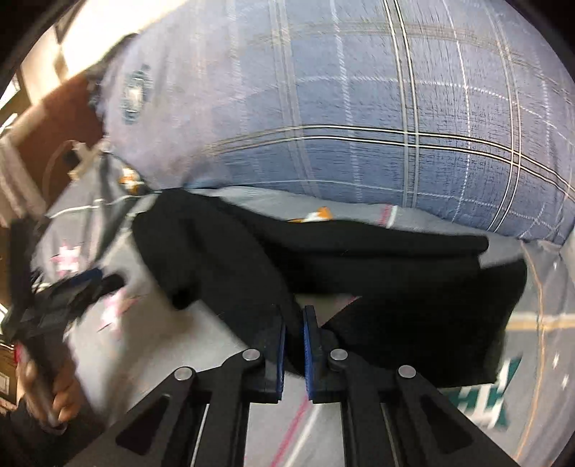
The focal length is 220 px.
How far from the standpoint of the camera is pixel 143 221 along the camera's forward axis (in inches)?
13.14

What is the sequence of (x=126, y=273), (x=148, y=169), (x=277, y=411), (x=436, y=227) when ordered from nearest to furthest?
(x=277, y=411) → (x=436, y=227) → (x=126, y=273) → (x=148, y=169)

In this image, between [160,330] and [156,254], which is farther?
[156,254]

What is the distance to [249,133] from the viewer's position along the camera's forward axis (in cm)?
31.0

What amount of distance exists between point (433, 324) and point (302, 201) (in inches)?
9.67

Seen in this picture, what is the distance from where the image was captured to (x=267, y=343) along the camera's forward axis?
3.25 inches

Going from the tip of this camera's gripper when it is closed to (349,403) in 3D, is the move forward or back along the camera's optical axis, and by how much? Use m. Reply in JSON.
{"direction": "back", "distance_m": 0.077}

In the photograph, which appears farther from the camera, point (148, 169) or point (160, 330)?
point (148, 169)

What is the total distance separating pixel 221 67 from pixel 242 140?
0.140 m

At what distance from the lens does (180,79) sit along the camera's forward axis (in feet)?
0.929

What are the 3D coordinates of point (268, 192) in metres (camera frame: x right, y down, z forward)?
(-0.035, -0.097, 0.350)

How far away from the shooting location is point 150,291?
0.831ft

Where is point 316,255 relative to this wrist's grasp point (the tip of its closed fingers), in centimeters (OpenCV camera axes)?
(2.2, -3.3, 6.6)

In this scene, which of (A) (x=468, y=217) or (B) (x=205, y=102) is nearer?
(A) (x=468, y=217)

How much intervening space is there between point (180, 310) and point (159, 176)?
0.385 metres

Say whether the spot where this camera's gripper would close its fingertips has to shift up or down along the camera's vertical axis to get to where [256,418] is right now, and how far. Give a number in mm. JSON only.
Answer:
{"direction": "down", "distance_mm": 103}

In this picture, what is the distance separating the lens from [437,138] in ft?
0.681

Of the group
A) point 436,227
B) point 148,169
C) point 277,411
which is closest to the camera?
point 277,411

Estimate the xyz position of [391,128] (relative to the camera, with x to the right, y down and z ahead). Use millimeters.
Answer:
(128, -157, 230)

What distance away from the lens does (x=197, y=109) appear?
0.311m

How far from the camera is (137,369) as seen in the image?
18.8 cm

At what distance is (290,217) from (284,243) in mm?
95

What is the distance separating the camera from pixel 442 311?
0.139m

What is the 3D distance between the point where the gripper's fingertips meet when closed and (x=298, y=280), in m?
0.073

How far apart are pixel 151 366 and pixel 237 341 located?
0.374ft

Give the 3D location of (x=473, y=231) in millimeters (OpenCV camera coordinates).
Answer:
(262, -29, 237)

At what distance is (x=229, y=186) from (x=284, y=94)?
0.194 metres
